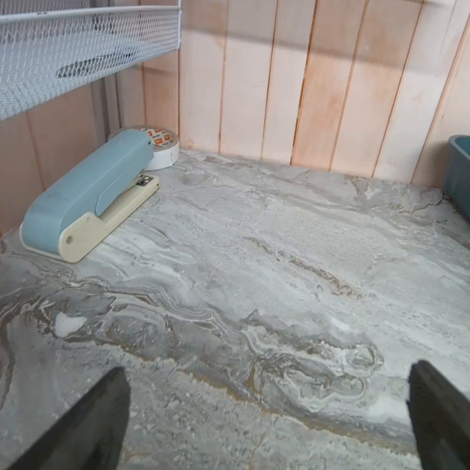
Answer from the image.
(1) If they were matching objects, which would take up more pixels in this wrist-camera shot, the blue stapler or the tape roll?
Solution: the blue stapler
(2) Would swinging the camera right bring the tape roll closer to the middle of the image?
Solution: no
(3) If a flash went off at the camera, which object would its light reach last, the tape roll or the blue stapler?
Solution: the tape roll
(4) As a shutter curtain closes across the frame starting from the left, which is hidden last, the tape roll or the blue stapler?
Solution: the tape roll
